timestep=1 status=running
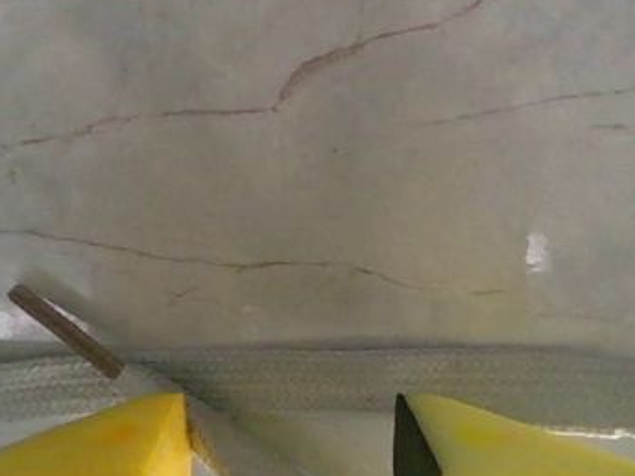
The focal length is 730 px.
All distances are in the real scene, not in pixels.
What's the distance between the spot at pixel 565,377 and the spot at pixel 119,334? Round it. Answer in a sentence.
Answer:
The direct distance between the spot at pixel 565,377 and the spot at pixel 119,334 works out to 0.06 m.
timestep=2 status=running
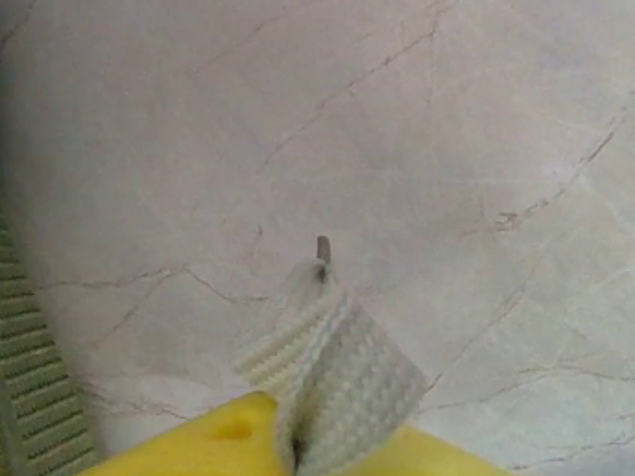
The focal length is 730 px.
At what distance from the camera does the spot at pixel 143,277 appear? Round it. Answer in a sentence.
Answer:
The spot at pixel 143,277 lies at roughly 0.18 m from the camera.
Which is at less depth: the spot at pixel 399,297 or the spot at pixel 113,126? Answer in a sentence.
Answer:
The spot at pixel 399,297 and the spot at pixel 113,126 differ in depth, and the closer of them is the spot at pixel 399,297.
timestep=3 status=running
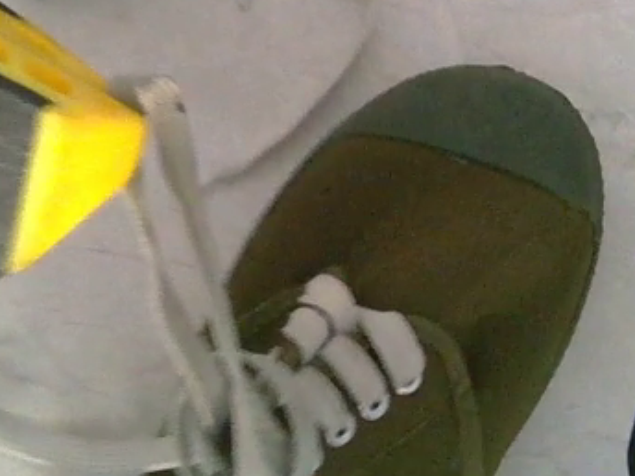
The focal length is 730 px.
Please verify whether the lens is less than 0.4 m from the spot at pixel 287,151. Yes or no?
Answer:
Yes.
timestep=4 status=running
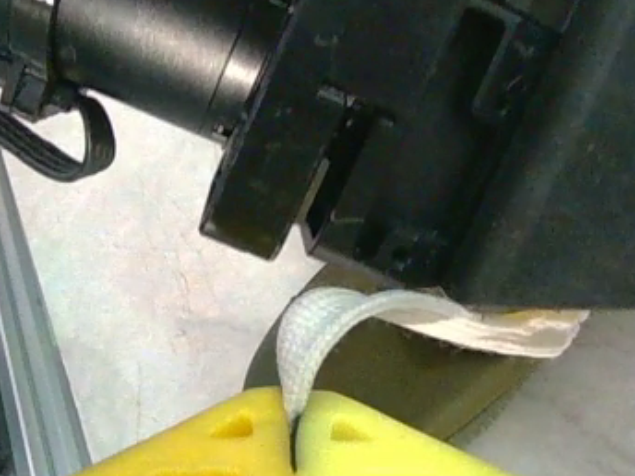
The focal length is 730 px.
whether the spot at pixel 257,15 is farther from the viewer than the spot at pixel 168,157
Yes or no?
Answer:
No.
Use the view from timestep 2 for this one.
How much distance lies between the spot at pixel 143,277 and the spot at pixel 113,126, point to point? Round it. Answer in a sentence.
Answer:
The straight-line distance between the spot at pixel 143,277 and the spot at pixel 113,126 is 0.04 m.
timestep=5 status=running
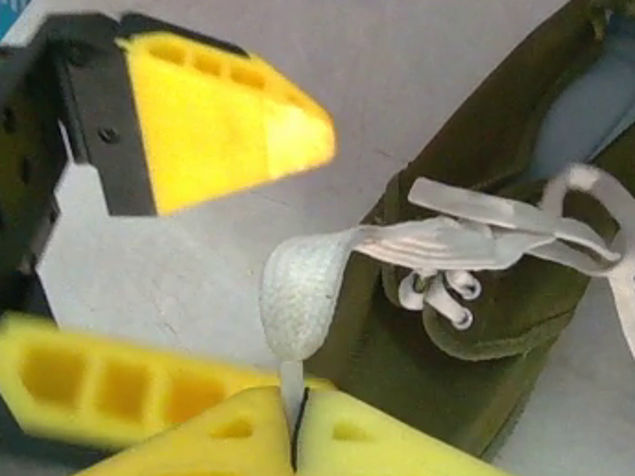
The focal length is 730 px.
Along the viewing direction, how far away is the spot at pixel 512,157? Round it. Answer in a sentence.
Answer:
The estimated depth of the spot at pixel 512,157 from the camera is 0.31 m.
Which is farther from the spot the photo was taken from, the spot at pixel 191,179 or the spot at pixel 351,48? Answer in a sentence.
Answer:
For the spot at pixel 191,179 versus the spot at pixel 351,48, the deeper object is the spot at pixel 351,48.
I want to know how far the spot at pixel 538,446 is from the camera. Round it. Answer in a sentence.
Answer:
The camera depth at the spot at pixel 538,446 is 0.31 m.
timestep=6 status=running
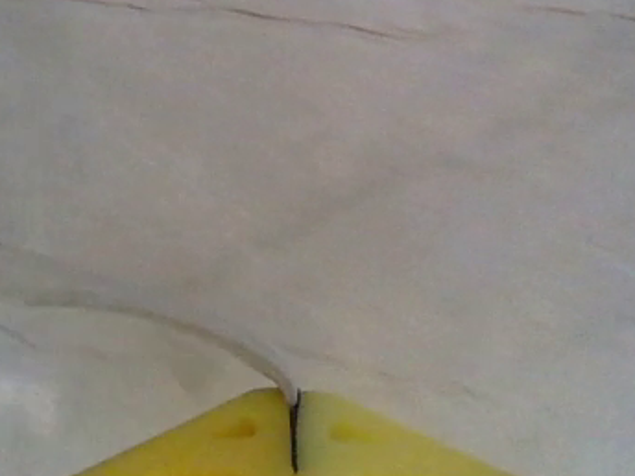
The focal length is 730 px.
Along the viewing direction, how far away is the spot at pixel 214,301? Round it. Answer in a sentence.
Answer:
From the look of it, the spot at pixel 214,301 is 0.11 m from the camera.
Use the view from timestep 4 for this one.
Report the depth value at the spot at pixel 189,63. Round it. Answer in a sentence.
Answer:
In camera coordinates, the spot at pixel 189,63 has a depth of 0.11 m.
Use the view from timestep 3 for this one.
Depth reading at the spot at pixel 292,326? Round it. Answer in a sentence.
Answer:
From the lens, the spot at pixel 292,326 is about 0.19 m away.
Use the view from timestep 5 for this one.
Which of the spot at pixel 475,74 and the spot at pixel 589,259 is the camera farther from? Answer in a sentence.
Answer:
From the camera's viewpoint, the farther of the spot at pixel 475,74 and the spot at pixel 589,259 is the spot at pixel 475,74.
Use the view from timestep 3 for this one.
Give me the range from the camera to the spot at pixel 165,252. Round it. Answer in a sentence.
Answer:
In camera coordinates, the spot at pixel 165,252 has a depth of 0.27 m.
